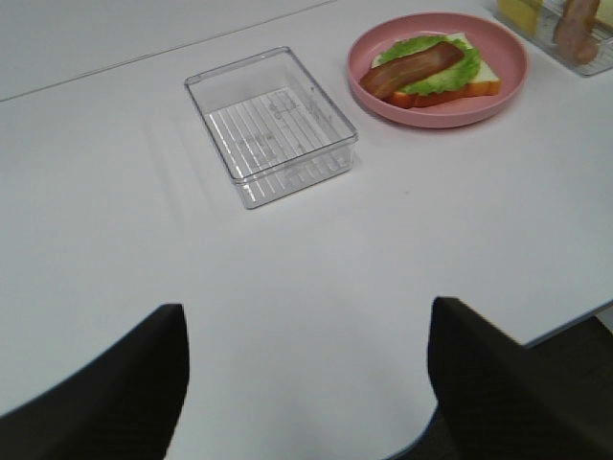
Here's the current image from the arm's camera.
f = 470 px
depth offset the spot at (389, 77) relative to the spot at (99, 320) (mm):
133
lens-to-spot at (584, 231) distance (mm):
427
front-most of the spot at (552, 399), the spot at (482, 111):
spot at (552, 399)
nearer item, the spot at (198, 376) vs the spot at (485, 244):
spot at (198, 376)
3D dist the spot at (552, 399) to the spot at (99, 320) (mm):
404
3D distance between the spot at (198, 376) and the spot at (389, 77) (mm):
376
